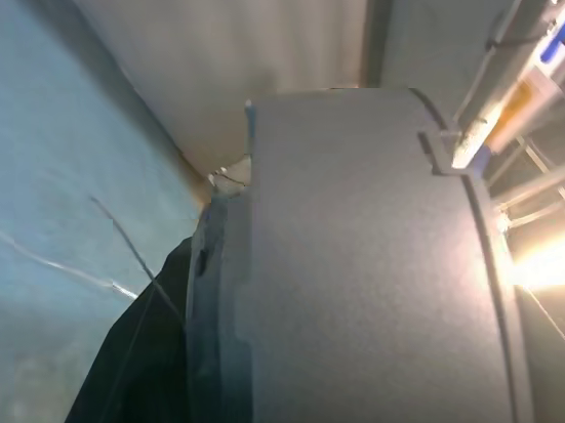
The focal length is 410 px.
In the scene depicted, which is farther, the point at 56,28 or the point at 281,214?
the point at 56,28

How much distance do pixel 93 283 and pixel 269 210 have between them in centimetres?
22.2

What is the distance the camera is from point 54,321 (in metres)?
0.193

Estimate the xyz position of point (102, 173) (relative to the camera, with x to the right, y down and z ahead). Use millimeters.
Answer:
(-163, -34, 362)

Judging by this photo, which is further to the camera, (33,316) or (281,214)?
(33,316)

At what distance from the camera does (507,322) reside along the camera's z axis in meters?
0.061

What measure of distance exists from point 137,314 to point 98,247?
9.23 inches

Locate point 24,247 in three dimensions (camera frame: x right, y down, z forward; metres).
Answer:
(-0.129, 0.018, 0.199)

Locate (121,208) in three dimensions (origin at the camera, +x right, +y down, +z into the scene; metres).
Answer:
(-0.147, -0.003, 0.368)

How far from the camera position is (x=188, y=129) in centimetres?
78.7

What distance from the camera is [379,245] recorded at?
6.3 centimetres

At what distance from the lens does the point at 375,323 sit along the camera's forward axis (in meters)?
0.060

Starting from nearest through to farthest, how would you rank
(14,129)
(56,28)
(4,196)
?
(4,196)
(14,129)
(56,28)

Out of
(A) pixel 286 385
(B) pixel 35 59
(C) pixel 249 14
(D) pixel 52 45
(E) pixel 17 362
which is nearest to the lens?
(A) pixel 286 385

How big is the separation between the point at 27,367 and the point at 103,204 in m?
0.187

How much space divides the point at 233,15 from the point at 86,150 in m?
0.378

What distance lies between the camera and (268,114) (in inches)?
2.93

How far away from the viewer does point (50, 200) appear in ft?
0.820

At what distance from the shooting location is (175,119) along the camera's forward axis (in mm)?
752

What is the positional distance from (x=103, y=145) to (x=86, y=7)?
0.230 meters

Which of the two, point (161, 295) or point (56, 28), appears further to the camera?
point (56, 28)

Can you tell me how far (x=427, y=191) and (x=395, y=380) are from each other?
30mm

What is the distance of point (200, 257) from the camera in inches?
2.80
